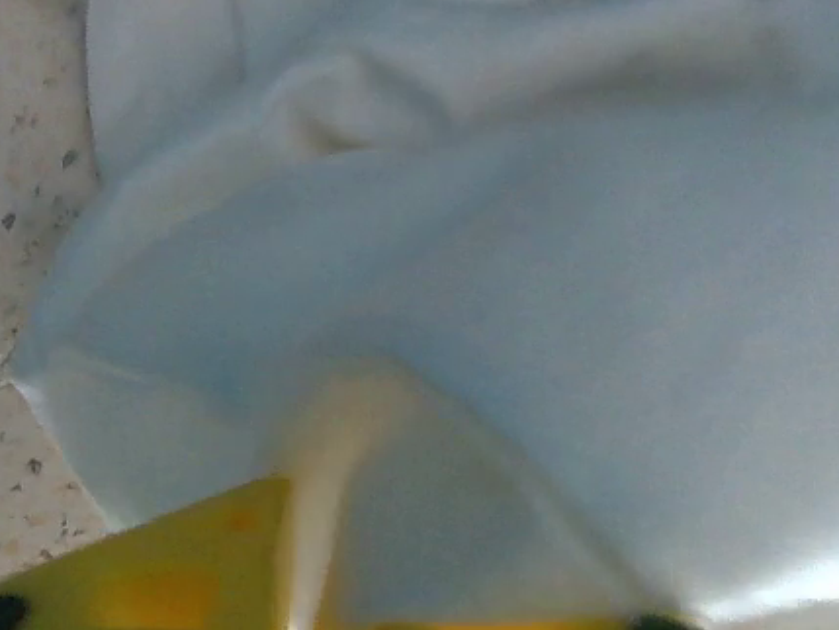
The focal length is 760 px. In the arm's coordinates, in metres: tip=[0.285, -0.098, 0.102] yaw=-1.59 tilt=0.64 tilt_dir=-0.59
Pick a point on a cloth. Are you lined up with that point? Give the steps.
Cloth: at (489, 128)
Where the gripper would land, going straight down: (196, 423)
Offset right in the image: about 0.075 m
Offset up in the image: about 0.069 m
Image right, in the arm's axes = (cos(yaw), sin(yaw)) = (cos(-1.59), sin(-1.59)) = (-0.019, -1.000)
Image up, in the arm's axes = (-sin(yaw), cos(yaw)) = (1.000, -0.019)
Move = offset right * image right + offset up * image up = 0.075 * (-0.019, -1.000) + 0.069 * (1.000, -0.019) = (0.068, -0.076) m
New position = tip + move = (0.285, -0.098) + (0.068, -0.076) = (0.353, -0.174) m
Distance to move = sqrt(0.068^2 + (-0.076)^2) = 0.102 m
Lined up (within 0.02 m)? 0.102 >= 0.02, so no
